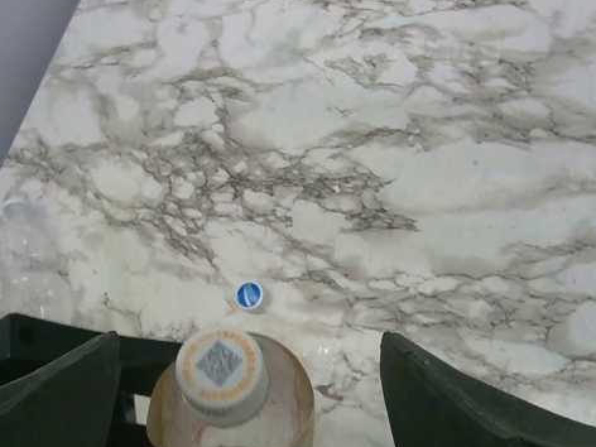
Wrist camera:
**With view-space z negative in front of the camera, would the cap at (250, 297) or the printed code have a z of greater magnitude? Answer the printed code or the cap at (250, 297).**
The cap.

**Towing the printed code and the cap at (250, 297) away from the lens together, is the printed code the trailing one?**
Yes.

